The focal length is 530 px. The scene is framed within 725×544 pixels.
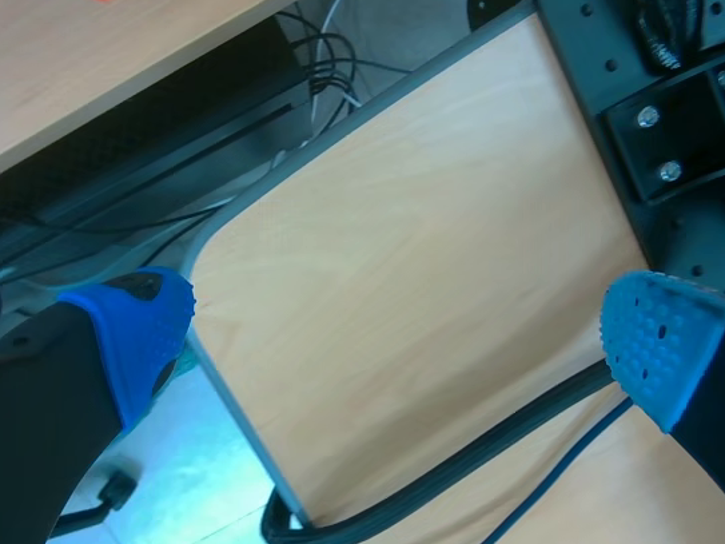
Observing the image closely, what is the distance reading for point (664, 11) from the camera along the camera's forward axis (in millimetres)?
253

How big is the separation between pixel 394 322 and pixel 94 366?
0.697 feet

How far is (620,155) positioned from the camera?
271 mm

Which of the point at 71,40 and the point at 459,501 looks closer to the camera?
the point at 71,40

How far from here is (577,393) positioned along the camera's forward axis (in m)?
0.27

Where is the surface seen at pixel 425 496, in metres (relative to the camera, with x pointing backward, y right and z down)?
(-0.276, 0.033, 0.119)

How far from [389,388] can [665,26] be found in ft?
0.75

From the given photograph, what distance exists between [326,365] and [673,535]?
0.803 ft

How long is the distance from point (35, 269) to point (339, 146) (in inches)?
23.72

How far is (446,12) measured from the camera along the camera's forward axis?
938 millimetres

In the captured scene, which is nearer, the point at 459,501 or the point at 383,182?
the point at 383,182

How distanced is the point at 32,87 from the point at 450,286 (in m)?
0.25

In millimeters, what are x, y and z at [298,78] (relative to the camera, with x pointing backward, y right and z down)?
(-436, -54, -161)

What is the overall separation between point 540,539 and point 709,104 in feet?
0.85

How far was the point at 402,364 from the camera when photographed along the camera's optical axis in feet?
0.96

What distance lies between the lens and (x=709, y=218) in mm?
282

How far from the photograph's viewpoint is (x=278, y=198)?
27.3cm

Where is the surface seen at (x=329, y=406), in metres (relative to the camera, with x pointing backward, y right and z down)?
(-0.294, -0.019, 0.076)

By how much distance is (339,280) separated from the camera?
0.28 metres

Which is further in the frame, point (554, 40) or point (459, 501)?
point (459, 501)

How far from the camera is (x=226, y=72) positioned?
1.384ft
